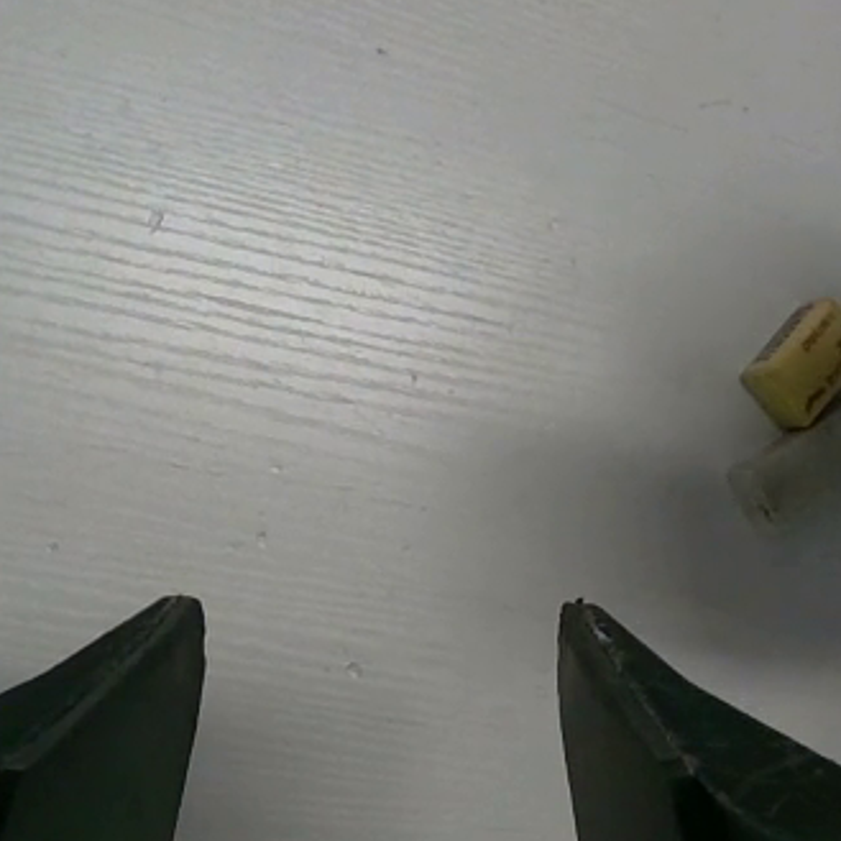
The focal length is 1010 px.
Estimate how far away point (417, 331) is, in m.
0.266
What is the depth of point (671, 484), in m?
0.290
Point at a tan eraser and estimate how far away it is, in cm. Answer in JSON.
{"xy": [798, 374], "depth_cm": 28.7}
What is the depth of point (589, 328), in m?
0.281
